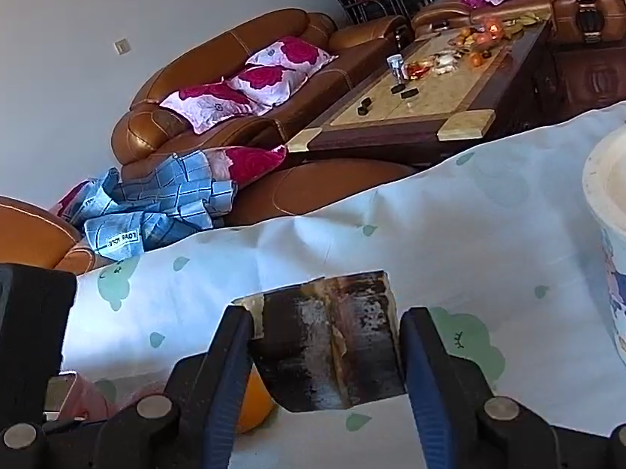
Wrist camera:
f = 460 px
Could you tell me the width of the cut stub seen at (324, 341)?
3.6 centimetres
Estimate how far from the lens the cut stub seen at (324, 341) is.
10.5 centimetres
